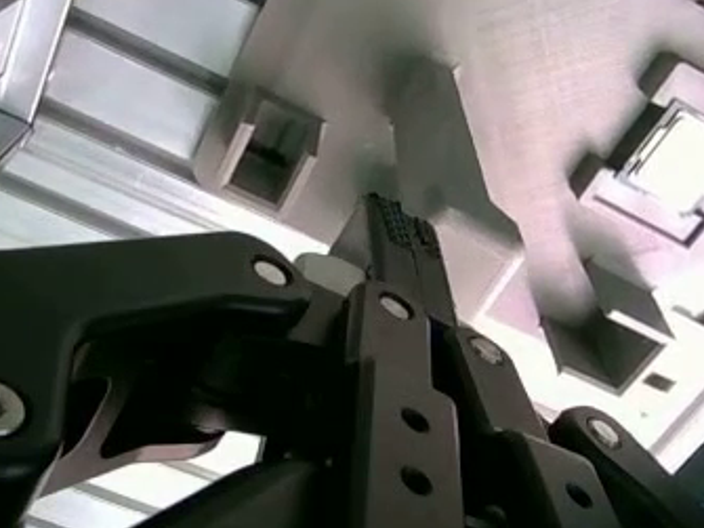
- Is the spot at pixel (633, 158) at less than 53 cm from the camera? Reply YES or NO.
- YES
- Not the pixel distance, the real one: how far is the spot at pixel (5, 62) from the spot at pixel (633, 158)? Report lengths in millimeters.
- 248 mm
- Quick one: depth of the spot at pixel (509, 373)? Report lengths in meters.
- 0.13 m
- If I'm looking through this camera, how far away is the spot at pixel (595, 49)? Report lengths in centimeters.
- 32 cm
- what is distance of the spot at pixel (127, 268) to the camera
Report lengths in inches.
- 4 in
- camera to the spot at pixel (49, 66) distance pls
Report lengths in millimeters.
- 327 mm
